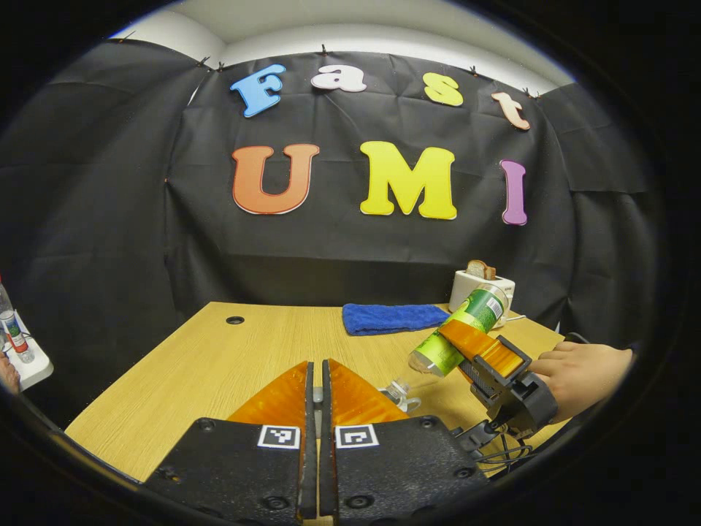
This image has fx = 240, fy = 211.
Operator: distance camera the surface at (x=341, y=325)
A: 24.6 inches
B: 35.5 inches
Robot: A: 24.6 inches
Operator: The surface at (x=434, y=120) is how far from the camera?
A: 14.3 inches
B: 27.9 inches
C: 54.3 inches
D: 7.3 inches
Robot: B: 27.9 inches
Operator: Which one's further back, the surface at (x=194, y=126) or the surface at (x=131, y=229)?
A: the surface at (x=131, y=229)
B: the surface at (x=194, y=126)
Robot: B: the surface at (x=194, y=126)
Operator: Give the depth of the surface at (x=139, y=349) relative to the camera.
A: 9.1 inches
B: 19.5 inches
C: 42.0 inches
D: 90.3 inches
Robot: B: 19.5 inches
